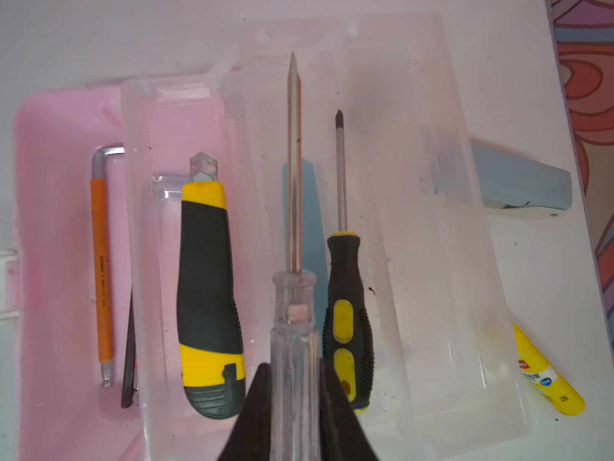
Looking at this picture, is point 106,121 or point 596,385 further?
point 596,385

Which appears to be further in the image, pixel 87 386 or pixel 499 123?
pixel 499 123

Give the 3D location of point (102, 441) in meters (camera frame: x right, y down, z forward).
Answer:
(-0.174, 0.167, 0.207)

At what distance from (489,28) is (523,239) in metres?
0.250

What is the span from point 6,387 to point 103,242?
0.475 feet

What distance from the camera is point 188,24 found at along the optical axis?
28.3 cm

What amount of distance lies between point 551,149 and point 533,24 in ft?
0.518

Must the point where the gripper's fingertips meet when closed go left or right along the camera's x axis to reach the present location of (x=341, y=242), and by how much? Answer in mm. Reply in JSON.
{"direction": "right", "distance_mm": 25}

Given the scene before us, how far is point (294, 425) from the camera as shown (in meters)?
0.065

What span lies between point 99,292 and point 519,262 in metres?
0.431

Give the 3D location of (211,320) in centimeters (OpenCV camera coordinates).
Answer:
(-6.1, 5.3, 15.8)

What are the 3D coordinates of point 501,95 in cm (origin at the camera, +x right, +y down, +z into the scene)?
(23.5, -15.4, 32.7)

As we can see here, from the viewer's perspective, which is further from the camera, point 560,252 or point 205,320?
point 560,252

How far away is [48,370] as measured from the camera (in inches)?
6.91

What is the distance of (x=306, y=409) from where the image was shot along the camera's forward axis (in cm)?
7.0

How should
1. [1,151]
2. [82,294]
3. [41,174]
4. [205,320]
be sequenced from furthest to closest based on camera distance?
1. [1,151]
2. [82,294]
3. [41,174]
4. [205,320]

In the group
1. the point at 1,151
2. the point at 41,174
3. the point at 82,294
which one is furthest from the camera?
the point at 1,151

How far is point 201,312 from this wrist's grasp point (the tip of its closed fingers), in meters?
0.088

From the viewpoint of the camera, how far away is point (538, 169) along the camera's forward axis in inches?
10.08

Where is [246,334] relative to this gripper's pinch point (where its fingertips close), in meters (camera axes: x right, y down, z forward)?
(-0.034, 0.015, 0.076)

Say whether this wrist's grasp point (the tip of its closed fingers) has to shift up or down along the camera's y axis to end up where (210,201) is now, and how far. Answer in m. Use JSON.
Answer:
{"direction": "up", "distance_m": 0.068}

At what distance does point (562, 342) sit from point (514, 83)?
0.285m

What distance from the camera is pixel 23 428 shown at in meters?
0.154

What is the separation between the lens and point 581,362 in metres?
0.294

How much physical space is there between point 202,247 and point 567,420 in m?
0.396

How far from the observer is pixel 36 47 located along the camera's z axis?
25.5 cm

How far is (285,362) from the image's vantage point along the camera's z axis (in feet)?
0.266
